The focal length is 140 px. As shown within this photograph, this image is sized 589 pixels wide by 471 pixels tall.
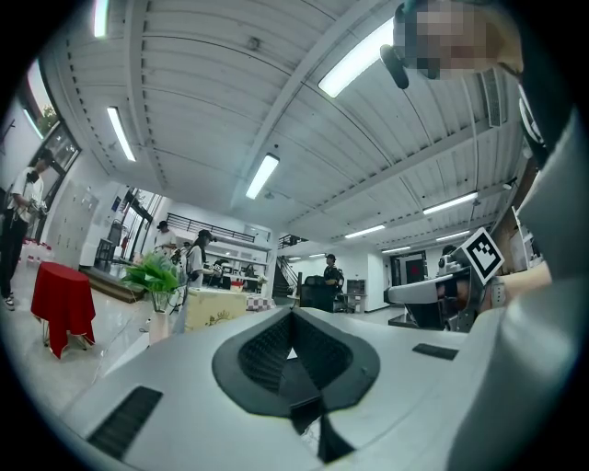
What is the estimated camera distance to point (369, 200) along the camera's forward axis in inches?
118.01

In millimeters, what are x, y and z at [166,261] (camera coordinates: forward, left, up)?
(306, 364, -78)

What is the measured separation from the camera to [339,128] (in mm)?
1562

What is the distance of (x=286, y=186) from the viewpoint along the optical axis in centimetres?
289.4

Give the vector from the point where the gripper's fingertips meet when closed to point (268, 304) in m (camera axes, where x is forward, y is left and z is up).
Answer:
(1.823, 0.409, -1.008)

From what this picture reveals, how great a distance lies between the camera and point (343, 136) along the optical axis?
1675mm

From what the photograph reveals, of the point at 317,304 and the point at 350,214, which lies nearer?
the point at 317,304

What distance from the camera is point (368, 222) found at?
404.2 centimetres

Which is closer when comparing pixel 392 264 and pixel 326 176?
pixel 326 176

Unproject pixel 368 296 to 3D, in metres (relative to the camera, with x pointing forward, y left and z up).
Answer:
(4.755, -2.841, -2.421)

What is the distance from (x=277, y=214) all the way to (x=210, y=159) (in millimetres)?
2428

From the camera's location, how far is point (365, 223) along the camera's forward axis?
412.9cm

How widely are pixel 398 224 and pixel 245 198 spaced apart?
14.653 feet

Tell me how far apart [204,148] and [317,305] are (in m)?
3.25

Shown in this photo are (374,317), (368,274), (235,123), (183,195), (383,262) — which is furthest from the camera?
(383,262)

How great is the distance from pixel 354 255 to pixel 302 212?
3.27 meters

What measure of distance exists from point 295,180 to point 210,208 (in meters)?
2.73

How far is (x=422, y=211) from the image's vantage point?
2919 millimetres

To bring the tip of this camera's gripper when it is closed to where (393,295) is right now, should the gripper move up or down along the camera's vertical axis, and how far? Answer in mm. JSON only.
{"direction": "down", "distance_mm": 40}

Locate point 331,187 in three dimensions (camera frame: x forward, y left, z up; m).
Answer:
(2.789, -0.770, 0.993)

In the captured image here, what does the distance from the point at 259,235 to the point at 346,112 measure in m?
4.82

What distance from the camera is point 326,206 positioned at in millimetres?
3335

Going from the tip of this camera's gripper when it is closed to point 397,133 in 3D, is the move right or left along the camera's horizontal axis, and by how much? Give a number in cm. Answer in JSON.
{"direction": "right", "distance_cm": 141.9}

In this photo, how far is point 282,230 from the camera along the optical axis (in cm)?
468.9

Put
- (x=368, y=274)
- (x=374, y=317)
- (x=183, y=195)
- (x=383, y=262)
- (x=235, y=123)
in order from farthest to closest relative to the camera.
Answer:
(x=383, y=262)
(x=368, y=274)
(x=374, y=317)
(x=183, y=195)
(x=235, y=123)

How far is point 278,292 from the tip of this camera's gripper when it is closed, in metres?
5.64

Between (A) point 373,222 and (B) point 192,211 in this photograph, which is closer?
(A) point 373,222
